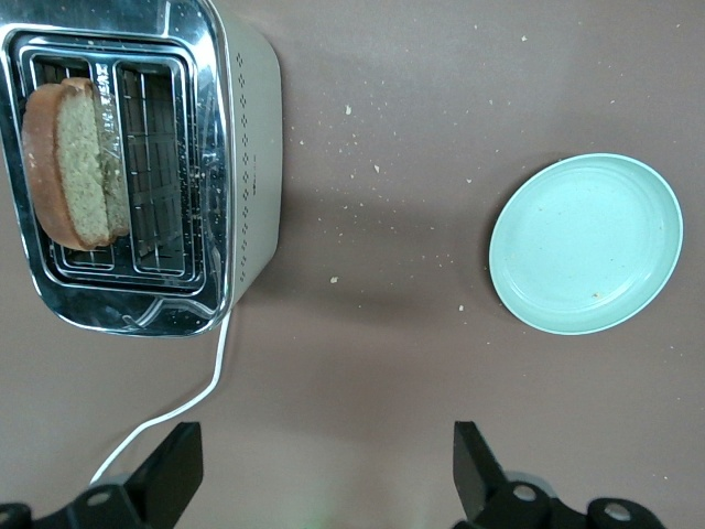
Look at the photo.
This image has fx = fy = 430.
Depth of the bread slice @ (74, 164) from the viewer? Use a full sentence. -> Seen from the camera, the bread slice @ (74, 164) lies at a depth of 25.0cm.
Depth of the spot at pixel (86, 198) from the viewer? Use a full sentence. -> Seen from the camera, the spot at pixel (86, 198) lies at a depth of 26.3cm.
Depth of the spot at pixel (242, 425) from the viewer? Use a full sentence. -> Seen from the camera, the spot at pixel (242, 425) lies at a depth of 56.5cm.
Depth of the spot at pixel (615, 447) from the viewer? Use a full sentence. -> Seen from the camera, the spot at pixel (615, 447) lies at a depth of 55.5cm.
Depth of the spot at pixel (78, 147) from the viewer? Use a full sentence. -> Seen from the camera, the spot at pixel (78, 147) lies at a depth of 25.3cm.
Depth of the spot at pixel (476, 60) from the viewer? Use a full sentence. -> Seen from the camera, the spot at pixel (476, 60) lies at a depth of 41.2cm.
